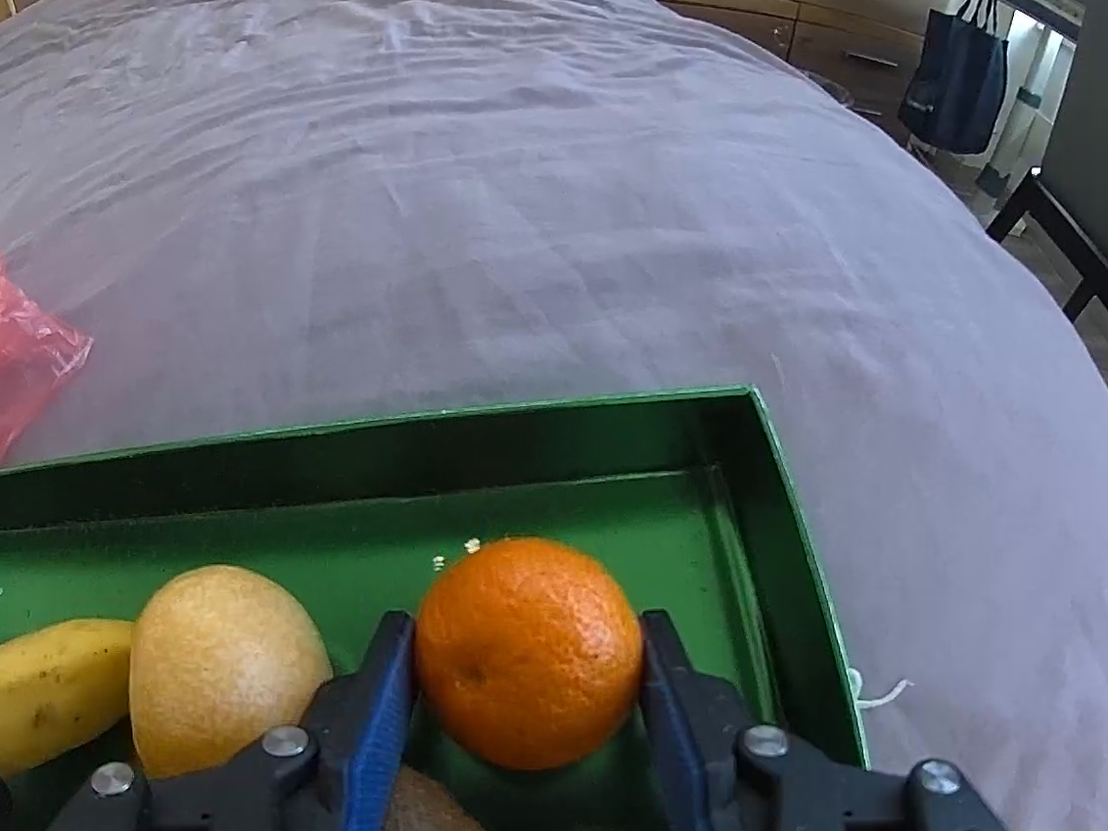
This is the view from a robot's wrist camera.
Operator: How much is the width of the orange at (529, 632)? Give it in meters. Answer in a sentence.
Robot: Width-wise, the orange at (529, 632) comes in at 0.041 meters.
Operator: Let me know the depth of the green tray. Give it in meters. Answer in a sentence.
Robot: In camera coordinates, the green tray has a depth of 0.155 meters.
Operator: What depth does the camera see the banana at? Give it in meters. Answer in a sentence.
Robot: As far as I can tell, the banana is 0.090 meters from the camera.
